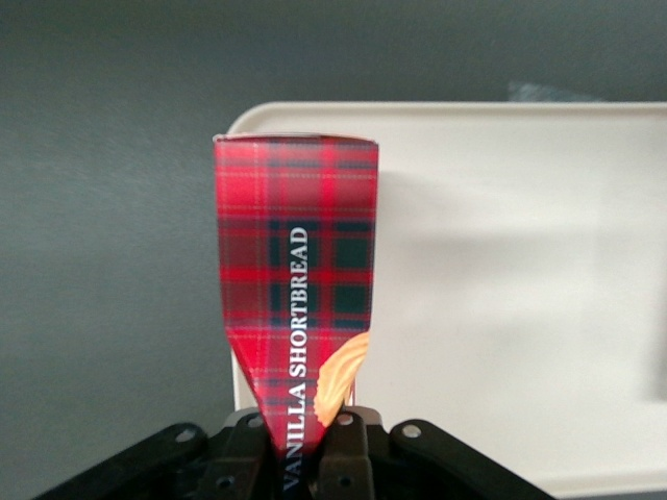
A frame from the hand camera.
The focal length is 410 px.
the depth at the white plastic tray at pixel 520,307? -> Somewhere near 27.1 cm.
